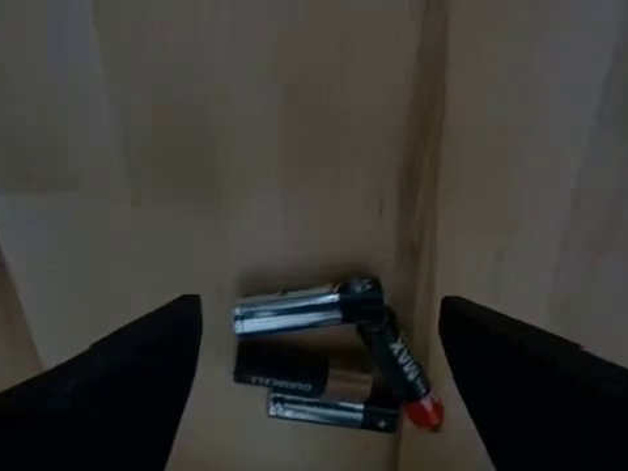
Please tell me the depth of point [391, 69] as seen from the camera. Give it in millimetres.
115

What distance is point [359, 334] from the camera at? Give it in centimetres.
14.4

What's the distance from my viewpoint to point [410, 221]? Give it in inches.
5.2

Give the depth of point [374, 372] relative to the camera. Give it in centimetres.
15.1

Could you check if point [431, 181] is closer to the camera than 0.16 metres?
Yep.

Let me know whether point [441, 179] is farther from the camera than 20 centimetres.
Nope.

